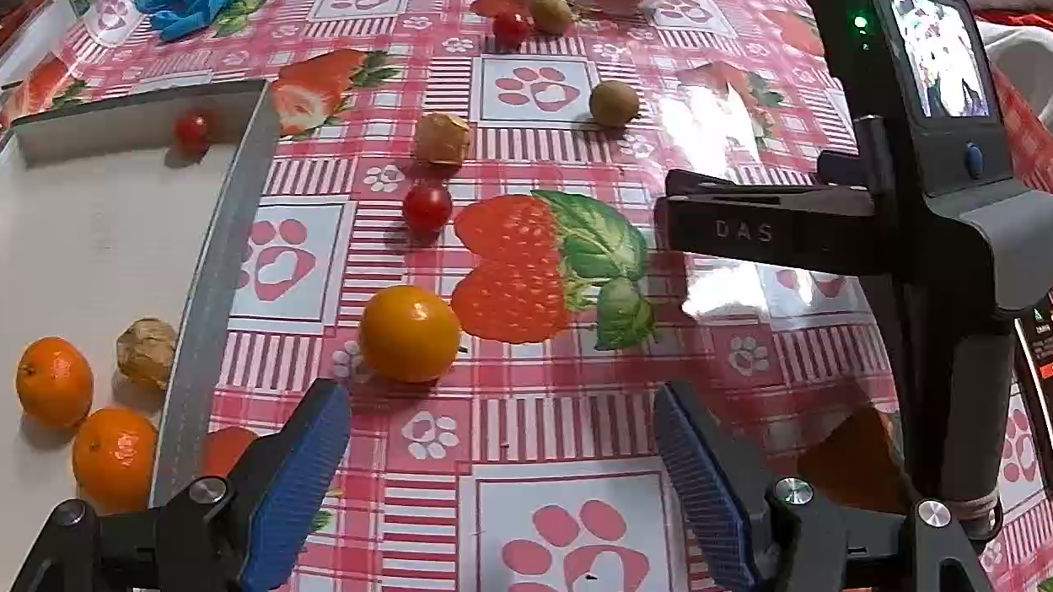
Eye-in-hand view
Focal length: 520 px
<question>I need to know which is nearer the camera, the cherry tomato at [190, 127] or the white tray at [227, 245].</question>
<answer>The white tray.</answer>
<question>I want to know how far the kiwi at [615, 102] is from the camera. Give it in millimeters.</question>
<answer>259 millimeters.</answer>
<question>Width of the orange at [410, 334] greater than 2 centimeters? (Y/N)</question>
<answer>Y.</answer>
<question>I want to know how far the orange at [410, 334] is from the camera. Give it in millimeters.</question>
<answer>166 millimeters.</answer>
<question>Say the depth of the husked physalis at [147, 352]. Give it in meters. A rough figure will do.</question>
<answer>0.16 meters.</answer>
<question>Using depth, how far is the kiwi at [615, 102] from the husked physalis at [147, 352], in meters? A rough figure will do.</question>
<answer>0.24 meters.</answer>
